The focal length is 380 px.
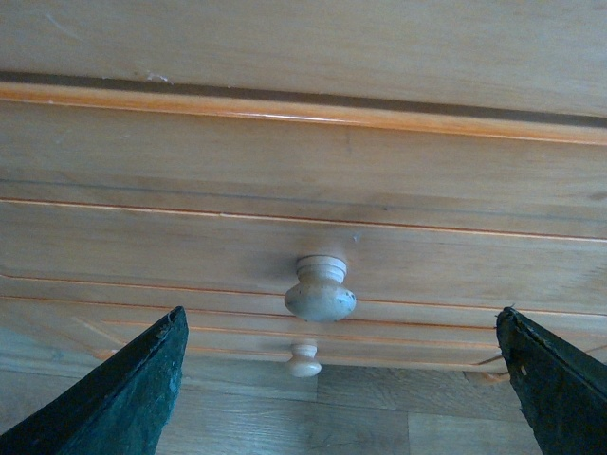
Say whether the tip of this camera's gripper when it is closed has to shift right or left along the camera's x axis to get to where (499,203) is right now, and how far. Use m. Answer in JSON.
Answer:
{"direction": "right", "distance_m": 0.042}

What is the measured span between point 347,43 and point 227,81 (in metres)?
0.024

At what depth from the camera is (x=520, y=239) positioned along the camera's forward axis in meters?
0.112

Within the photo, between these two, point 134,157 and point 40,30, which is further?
point 134,157

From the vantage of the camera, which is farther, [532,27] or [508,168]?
[508,168]

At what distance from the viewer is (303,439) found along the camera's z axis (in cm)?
40.4

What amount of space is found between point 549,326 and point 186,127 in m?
0.200

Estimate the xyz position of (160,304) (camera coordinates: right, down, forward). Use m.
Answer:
(-0.075, 0.038, 0.195)

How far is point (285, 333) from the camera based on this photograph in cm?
24.2

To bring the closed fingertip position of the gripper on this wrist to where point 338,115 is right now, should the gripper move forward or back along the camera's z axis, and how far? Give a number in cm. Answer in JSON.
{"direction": "back", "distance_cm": 2.4}

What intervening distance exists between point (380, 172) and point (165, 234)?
73 mm

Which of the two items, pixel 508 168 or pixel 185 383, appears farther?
pixel 185 383

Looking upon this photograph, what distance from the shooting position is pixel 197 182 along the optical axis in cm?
9.5

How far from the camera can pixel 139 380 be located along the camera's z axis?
0.077 metres

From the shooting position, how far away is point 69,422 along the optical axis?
2.47 inches

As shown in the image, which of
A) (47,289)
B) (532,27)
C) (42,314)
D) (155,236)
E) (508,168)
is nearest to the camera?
(532,27)

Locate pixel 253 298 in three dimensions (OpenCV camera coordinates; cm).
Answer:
(-2.4, 3.1, 17.7)

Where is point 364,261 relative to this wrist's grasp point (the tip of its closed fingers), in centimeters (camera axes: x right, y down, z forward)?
(1.3, -1.2, 3.3)

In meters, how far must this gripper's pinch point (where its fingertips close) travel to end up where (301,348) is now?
0.178

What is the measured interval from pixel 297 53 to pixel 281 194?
39 mm

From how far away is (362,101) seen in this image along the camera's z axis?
2.93 inches

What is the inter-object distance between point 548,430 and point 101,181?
12.0cm

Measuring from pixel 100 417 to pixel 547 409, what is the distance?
0.090m

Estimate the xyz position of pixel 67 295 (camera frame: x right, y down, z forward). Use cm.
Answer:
(-12.0, 3.2, 19.0)

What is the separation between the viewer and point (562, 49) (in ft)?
0.208

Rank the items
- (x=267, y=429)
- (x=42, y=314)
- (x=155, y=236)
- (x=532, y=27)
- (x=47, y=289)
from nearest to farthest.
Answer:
(x=532, y=27)
(x=155, y=236)
(x=47, y=289)
(x=42, y=314)
(x=267, y=429)

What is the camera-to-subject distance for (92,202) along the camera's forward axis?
0.353ft
